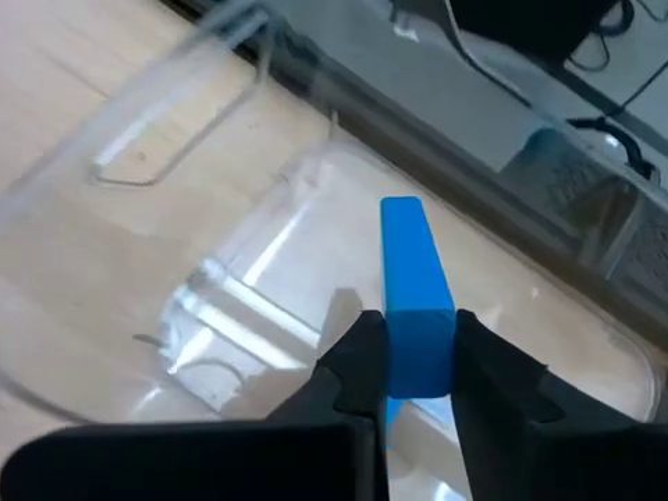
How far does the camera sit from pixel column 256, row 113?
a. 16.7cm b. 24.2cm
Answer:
b
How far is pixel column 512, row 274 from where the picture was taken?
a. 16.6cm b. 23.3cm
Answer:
b
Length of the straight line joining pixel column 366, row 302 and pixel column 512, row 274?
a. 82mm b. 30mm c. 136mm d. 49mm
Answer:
a
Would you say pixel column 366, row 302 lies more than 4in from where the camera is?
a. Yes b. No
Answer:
a
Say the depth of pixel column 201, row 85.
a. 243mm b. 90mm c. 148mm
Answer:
a
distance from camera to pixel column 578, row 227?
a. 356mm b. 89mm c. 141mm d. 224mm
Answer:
d
